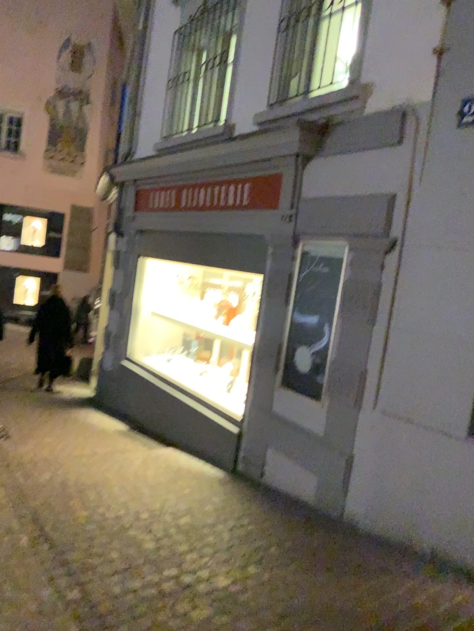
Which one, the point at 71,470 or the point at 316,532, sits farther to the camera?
the point at 71,470

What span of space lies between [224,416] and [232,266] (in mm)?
1388

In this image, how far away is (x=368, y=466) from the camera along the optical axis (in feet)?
10.3

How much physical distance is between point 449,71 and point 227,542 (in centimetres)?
294

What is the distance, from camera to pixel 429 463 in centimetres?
291

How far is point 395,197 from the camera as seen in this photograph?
3.17 meters

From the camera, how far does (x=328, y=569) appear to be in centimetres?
265

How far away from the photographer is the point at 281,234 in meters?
4.10

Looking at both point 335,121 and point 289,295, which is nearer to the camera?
point 335,121

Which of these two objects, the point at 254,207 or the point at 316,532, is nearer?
the point at 316,532

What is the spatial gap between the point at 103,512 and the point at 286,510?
1.17 m

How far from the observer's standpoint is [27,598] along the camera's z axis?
2385 mm

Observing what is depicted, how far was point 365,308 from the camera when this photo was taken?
3.33 m

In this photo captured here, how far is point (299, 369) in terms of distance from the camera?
3.81m

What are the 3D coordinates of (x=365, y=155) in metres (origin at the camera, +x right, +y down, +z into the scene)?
(0.84, -0.99, 3.39)

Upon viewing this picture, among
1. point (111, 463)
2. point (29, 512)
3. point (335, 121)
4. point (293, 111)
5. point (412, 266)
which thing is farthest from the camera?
point (111, 463)

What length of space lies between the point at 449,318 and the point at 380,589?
1.42 metres

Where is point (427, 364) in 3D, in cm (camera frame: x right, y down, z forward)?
(107, 32, 294)

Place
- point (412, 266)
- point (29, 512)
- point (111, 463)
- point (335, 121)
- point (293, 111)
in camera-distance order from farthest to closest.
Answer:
point (111, 463) > point (293, 111) > point (335, 121) > point (29, 512) > point (412, 266)

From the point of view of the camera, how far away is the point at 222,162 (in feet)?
15.2

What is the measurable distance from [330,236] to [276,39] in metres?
1.88

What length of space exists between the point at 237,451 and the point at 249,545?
1.30m

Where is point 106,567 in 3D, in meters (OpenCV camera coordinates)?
(-0.66, 1.31, 2.66)
